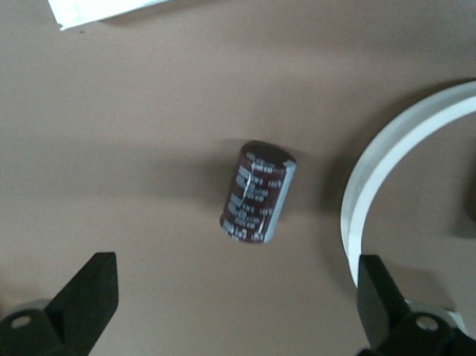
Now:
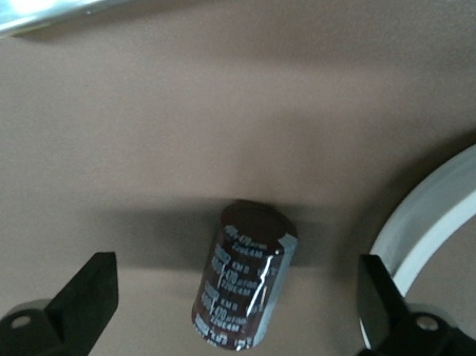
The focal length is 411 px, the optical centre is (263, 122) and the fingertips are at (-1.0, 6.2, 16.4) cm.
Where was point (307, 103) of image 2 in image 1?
[303, 70]
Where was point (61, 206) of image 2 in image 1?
[126, 146]
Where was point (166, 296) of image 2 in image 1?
[200, 215]
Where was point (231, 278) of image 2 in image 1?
[250, 188]
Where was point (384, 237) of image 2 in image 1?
[359, 164]
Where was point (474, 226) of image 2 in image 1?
[419, 157]
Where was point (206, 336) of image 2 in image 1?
[231, 233]
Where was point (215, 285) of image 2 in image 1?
[238, 195]
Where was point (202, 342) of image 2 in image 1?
[228, 241]
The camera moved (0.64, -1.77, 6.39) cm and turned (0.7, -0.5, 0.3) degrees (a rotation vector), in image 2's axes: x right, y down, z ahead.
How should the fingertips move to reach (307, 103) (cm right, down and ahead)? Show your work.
Same point in image 1: (303, 70)
Lens distortion: small
Without the rotation = (303, 70) rotated by (-0.7, 0.5, -0.3) degrees = (306, 75)
Shift in y = 75 − 103 = -28 px
Pixels from centre = 75 − 122 = -47 px
Depth = (focal length × move down − pixels from centre × move ahead) ÷ shift = (411 × (-1.77) − (-47) × 6.39) ÷ (-28) = (-727.47 − (-300.33)) ÷ (-28) = -427.14 ÷ (-28) = 15.3 cm
Right of the camera = (x − centre x) × depth ÷ focal length = (307 − 263) × 15.3 ÷ 411 = 1.6 cm
Down from the camera = (y − centre y) × depth ÷ focal length = (103 − 122) × 15.3 ÷ 411 = -0.7 cm
From the fingertips = (right, down, depth) − fingertips = (1.6, -0.7, 15.3) − (-1.0, 6.2, 16.4) = (2.6, -6.9, -1.1) cm
Is that point where the fingertips would close? no
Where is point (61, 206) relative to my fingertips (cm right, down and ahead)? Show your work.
Same point in image 1: (126, 146)
Lens distortion: small
Without the rotation = (126, 146) rotated by (-0.7, 0.5, -0.3) degrees = (130, 152)
Shift in x = 130 − 61 = 69 px
Pixels from centre = 130 − 263 = -133 px
Depth = (focal length × move right − pixels from centre × move ahead) ÷ shift = (411 × 0.64 − (-133) × 6.39) ÷ 69 = (263.04 − (-849.87)) ÷ 69 = 1112.91 ÷ 69 = 16.1 cm
Right of the camera = (x − centre x) × depth ÷ focal length = (61 − 263) × 16.1 ÷ 411 = -7.9 cm
Down from the camera = (y − centre y) × depth ÷ focal length = (206 − 122) × 16.1 ÷ 411 = 3.3 cm
From the fingertips = (right, down, depth) − fingertips = (-7.9, 3.3, 16.1) − (-1.0, 6.2, 16.4) = (-6.9, -2.9, -0.3) cm
Is that point where the fingertips would close? no
